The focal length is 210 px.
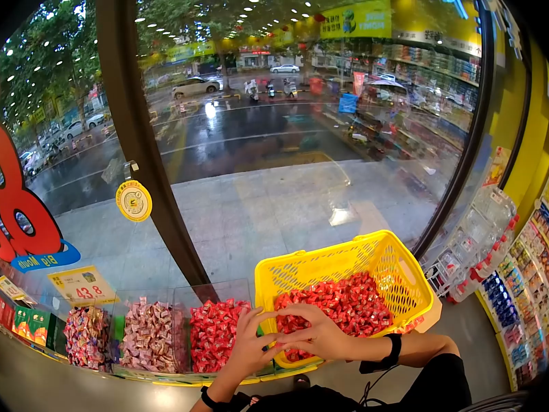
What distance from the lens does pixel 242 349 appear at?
32.3cm

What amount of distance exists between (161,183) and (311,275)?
0.53 m

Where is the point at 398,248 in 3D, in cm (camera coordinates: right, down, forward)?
(40.4, 13.4, 59.0)

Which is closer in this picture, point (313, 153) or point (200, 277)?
point (200, 277)

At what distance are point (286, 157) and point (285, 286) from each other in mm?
656

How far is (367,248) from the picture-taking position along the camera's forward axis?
64.6cm

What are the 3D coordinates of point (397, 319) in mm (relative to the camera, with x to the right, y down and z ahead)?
(431, 383, 555)

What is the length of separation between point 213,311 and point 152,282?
1.60 m

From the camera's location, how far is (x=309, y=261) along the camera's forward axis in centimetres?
61.0

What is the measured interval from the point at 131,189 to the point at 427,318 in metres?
1.17

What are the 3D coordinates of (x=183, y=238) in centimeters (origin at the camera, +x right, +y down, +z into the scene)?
(-27.3, 9.5, 58.4)

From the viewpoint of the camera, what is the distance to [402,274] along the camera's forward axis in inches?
22.58

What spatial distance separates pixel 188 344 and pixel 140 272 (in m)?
1.74

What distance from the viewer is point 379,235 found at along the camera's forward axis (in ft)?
2.03

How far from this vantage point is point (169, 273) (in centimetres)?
189.4

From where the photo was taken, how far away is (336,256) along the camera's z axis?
632mm

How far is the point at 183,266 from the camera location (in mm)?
633

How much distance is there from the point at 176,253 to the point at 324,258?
0.46m

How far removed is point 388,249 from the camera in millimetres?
633
